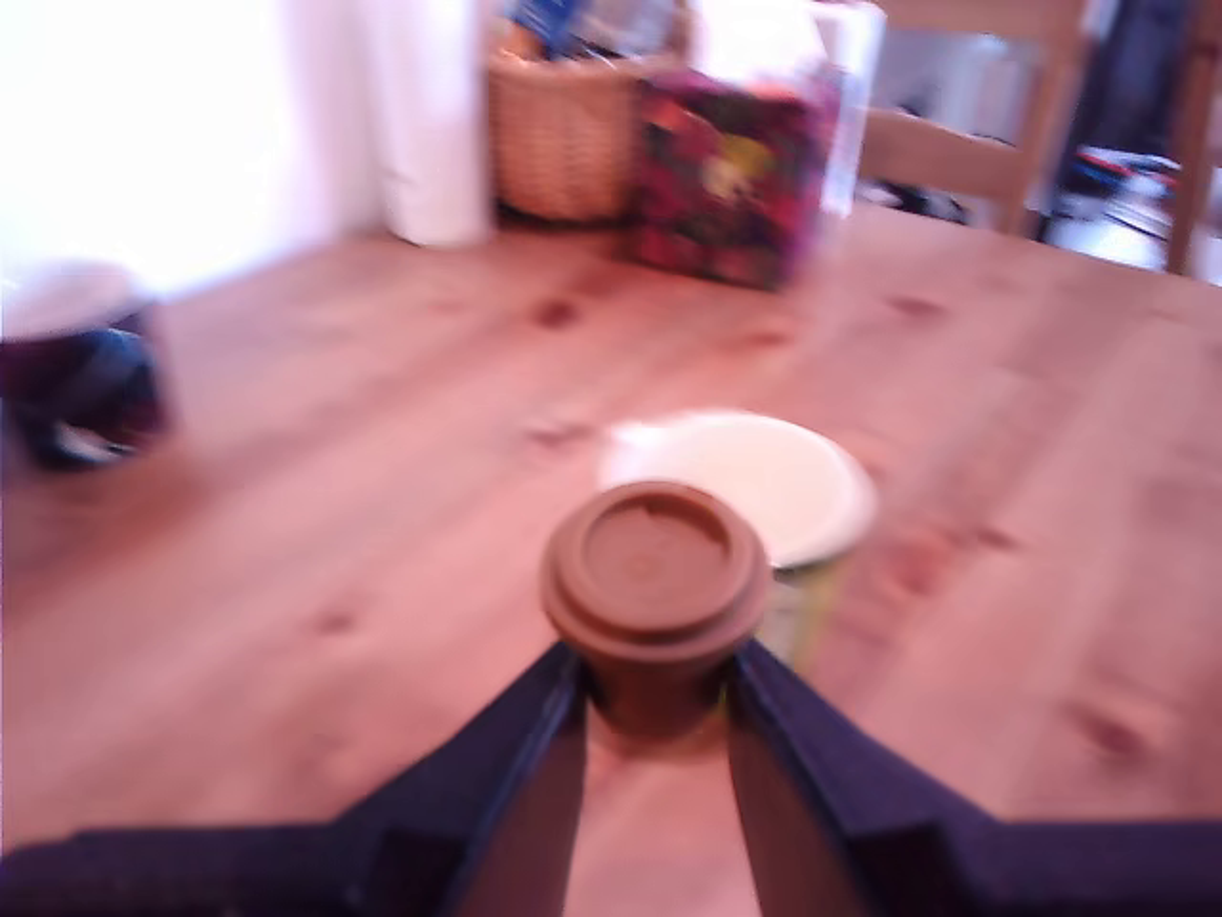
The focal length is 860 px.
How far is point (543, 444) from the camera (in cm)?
43.6
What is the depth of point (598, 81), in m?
0.58
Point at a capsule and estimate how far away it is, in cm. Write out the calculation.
Location: (655, 574)
Opposite edges: (593, 699), (701, 492)
Size in the image = √((701 − 593)² + (699 − 492)²) = 233 px
Real size ≈ 3.3 cm
Depth = focal length × real size ÷ size in the image = 860 × 3.3 ÷ 233 = 12.2 cm
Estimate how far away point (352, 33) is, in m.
0.59
